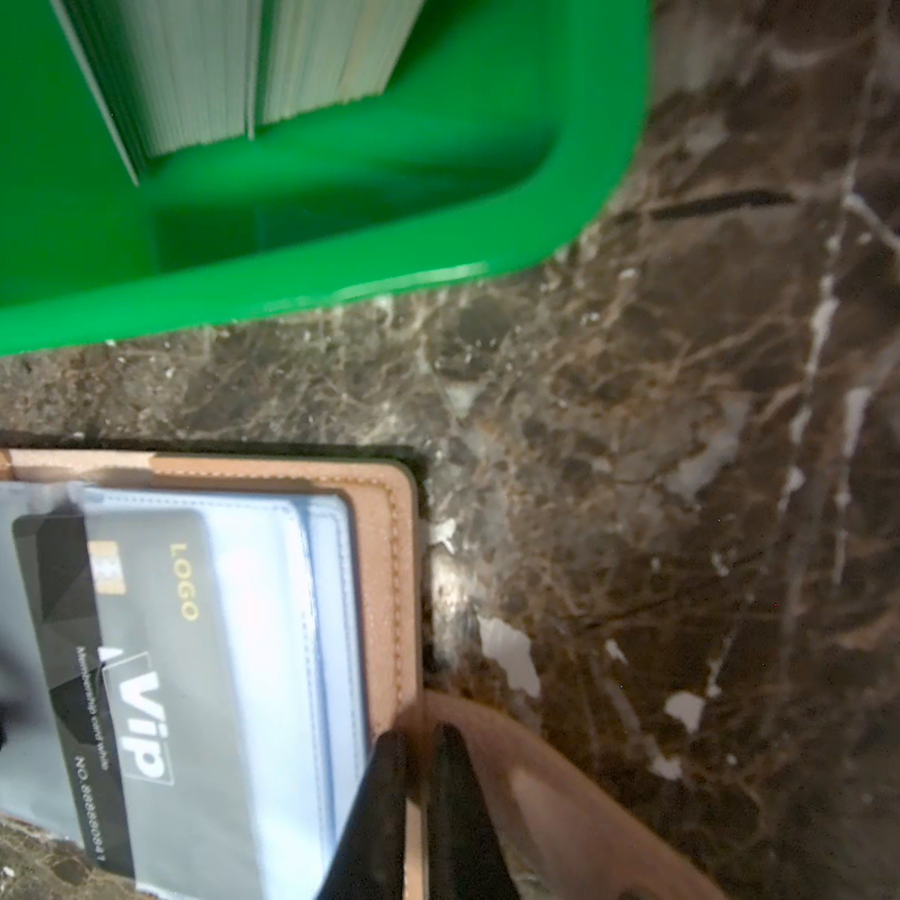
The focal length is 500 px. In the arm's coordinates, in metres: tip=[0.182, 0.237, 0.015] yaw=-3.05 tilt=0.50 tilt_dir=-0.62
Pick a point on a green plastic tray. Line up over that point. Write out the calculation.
Green plastic tray: pixel (11, 233)
Going straight down, the gripper lands at: (418, 737)
Offset right in the picture: about -0.054 m
Offset up in the picture: about 0.085 m
Picture right, in the arm's axes = (cos(yaw), sin(yaw)) = (cos(-3.05), sin(-3.05)) = (-0.996, -0.091)
Picture up, in the arm's axes = (-sin(yaw), cos(yaw)) = (0.091, -0.996)
Move = offset right * picture right + offset up * picture up = -0.054 * (-0.996, -0.091) + 0.085 * (0.091, -0.996) = (0.062, -0.080) m
Goal = tip + move = (0.182, 0.237) + (0.062, -0.080) = (0.244, 0.157) m
Length of the move = sqrt(0.062^2 + (-0.080)^2) = 0.101 m
Lined up before moving (within 0.02 m)? 0.101 >= 0.02, so no
